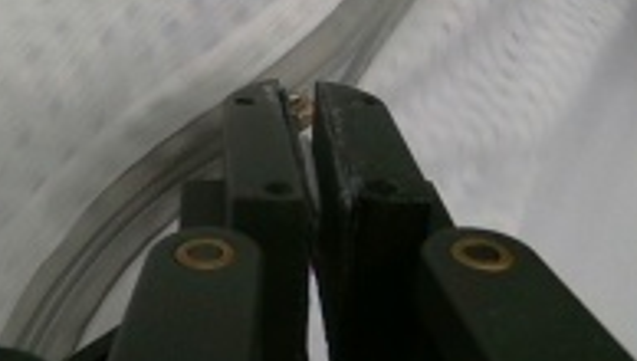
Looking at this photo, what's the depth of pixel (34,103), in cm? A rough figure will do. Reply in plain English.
From the viewpoint of this photo, pixel (34,103) is 12 cm away.
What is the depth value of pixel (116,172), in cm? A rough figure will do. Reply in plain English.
The depth of pixel (116,172) is 11 cm.
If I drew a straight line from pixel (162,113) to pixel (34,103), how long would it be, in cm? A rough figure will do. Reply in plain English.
A straight line from pixel (162,113) to pixel (34,103) would be 2 cm long.
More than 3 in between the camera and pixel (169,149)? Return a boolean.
True
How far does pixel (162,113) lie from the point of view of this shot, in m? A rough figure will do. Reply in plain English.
Relative to the camera, pixel (162,113) sits at a depth of 0.12 m.
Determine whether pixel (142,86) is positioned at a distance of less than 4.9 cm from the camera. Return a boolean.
False
